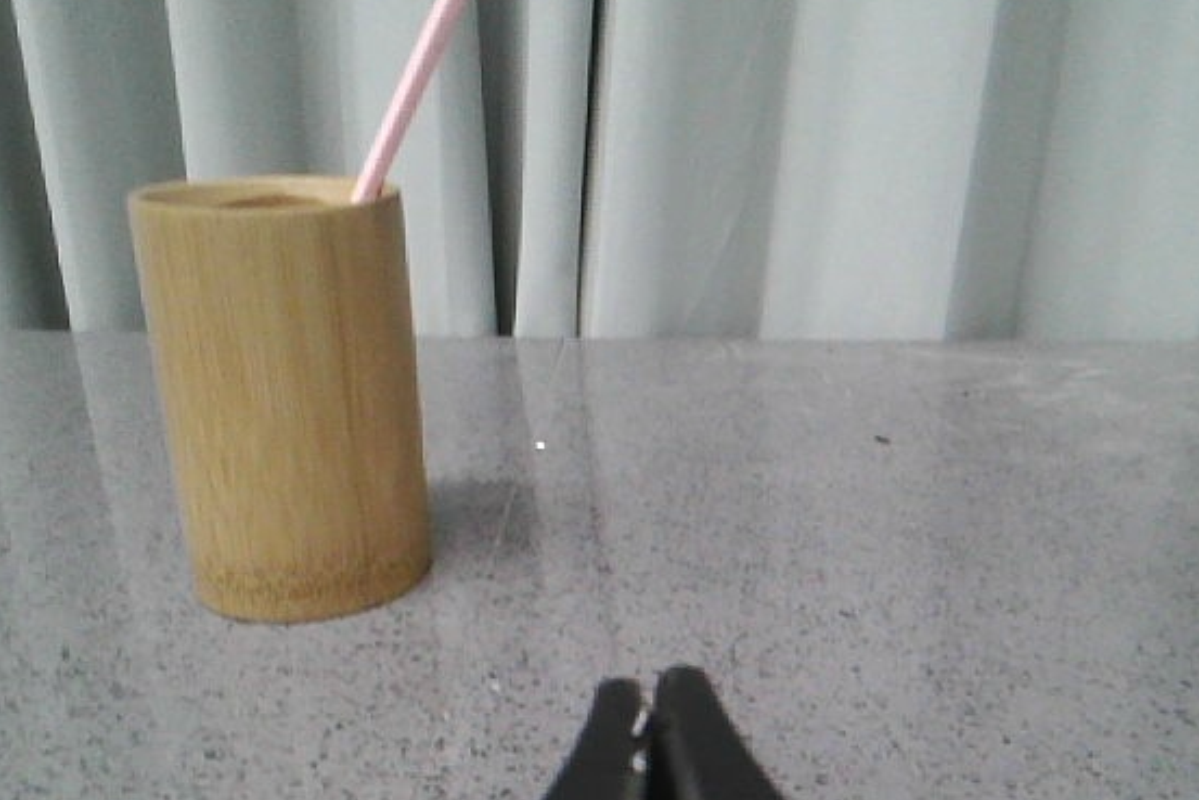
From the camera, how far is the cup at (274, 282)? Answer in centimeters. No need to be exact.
30 centimeters
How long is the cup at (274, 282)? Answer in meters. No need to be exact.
0.15 meters
